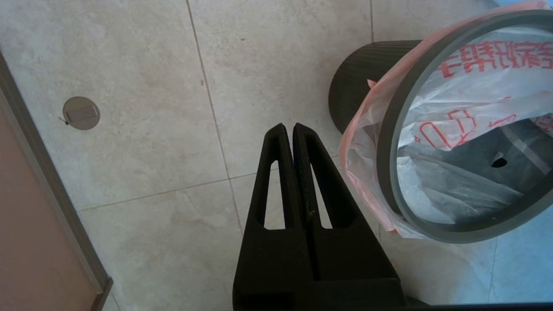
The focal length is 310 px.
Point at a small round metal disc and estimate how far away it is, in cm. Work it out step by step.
Location: (80, 110)
Edge pixels: (63, 113), (99, 113)
Apparent span = 99 − 63 = 36 px
Physical span ≈ 5.9 cm
Distance = focal length × physical span ÷ apparent span = 310 × 5.9 ÷ 36 = 50.8 cm
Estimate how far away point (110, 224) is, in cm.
62.2
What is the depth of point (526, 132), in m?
0.375
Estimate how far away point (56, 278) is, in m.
0.529
